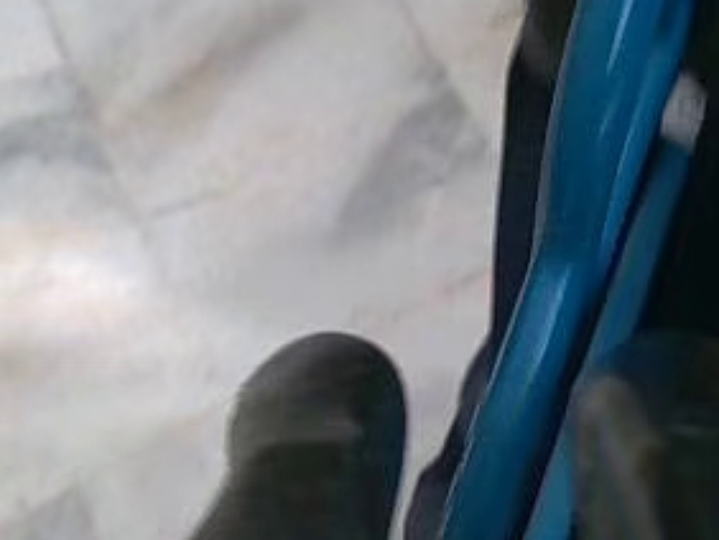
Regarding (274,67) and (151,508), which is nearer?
(151,508)

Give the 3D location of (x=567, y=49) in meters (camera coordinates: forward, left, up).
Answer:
(0.126, -0.026, 0.027)

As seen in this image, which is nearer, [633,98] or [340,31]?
[633,98]

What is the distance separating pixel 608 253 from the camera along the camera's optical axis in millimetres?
127

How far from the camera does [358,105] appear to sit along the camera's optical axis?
98.1cm

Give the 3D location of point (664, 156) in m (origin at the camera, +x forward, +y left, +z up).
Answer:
(0.141, -0.042, 0.016)

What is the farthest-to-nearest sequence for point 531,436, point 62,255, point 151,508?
point 62,255 → point 151,508 → point 531,436

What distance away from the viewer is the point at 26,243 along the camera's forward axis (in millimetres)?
943

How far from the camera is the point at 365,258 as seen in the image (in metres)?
0.918

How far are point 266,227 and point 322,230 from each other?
51mm

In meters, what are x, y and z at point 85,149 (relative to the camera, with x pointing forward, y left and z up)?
(0.979, 0.255, 0.112)

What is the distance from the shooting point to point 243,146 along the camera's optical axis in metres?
0.971

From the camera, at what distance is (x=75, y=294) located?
0.919 meters

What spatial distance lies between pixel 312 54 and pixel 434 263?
250mm

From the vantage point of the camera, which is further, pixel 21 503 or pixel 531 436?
pixel 21 503

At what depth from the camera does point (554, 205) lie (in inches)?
4.97

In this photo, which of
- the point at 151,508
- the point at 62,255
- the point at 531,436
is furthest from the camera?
the point at 62,255

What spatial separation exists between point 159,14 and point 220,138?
15.8cm

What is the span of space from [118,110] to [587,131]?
3.005ft

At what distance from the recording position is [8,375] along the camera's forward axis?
2.921 ft

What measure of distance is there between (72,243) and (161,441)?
0.209 m

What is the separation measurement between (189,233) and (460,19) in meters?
0.335

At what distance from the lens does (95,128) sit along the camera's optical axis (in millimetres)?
988
